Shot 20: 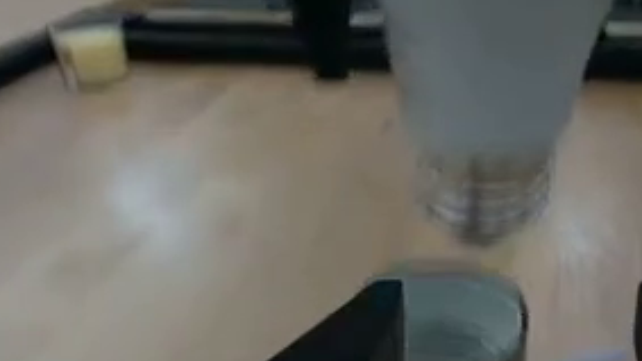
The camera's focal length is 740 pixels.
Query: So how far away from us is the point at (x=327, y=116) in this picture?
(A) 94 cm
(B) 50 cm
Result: B
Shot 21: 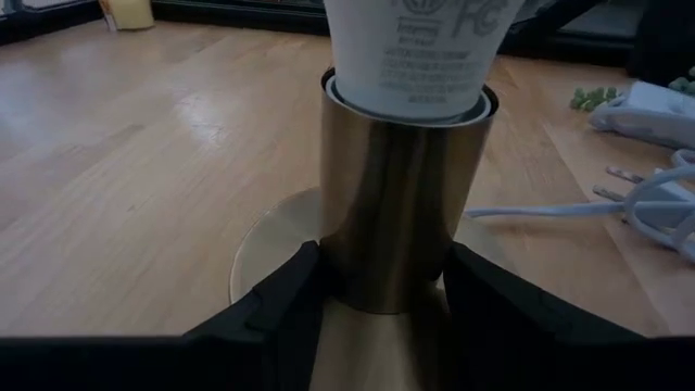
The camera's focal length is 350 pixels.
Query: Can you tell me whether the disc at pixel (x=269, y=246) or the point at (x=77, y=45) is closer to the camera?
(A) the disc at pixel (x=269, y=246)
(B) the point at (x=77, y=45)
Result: A
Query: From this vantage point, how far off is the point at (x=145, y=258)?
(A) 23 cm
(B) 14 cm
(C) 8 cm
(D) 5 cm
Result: B
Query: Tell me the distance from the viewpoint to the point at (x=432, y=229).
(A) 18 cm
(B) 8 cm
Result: B
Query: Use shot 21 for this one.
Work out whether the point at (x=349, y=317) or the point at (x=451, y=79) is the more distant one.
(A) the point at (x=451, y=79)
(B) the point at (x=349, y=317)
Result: B
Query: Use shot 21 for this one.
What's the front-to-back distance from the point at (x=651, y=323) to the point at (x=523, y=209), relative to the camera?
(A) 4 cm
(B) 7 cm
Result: A
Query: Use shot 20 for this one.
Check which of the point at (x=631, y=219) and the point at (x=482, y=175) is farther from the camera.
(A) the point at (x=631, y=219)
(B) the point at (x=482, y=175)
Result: A
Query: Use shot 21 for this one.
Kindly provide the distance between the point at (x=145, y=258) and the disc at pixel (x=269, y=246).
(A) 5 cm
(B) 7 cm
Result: A
